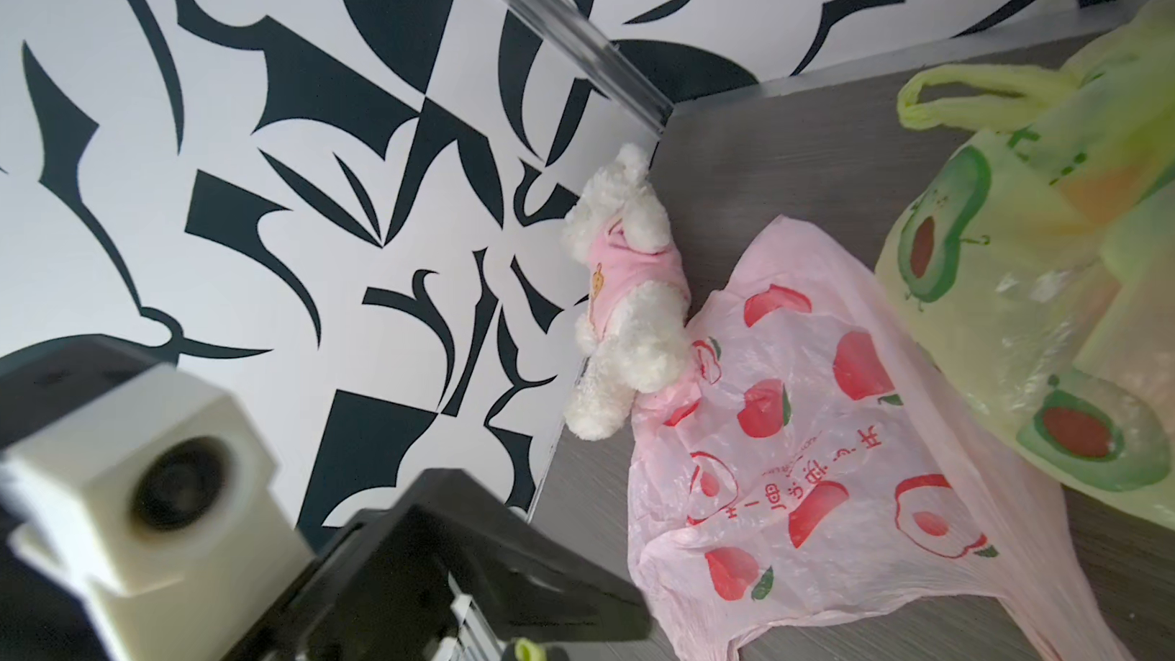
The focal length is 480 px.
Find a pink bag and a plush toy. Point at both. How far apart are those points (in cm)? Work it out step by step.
Pink bag: at (828, 496), depth ≈ 36.3 cm
Plush toy: at (617, 235), depth ≈ 51.3 cm
Offset across the image ≈ 26.8 cm
Depth offset = 51.3 - 36.3 = 15.0 cm
Distance = √(offset across the image² + depth offset²) = √(26.8² + 15.0²) = 30.7 cm
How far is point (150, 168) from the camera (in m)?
0.43
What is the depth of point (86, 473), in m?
0.08
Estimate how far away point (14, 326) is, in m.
0.41
